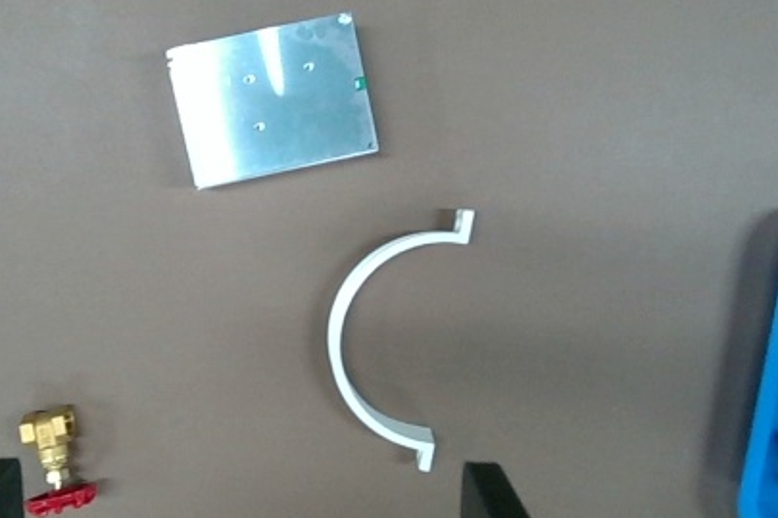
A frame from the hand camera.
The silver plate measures 13 cm across.
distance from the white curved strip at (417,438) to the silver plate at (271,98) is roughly 27 cm
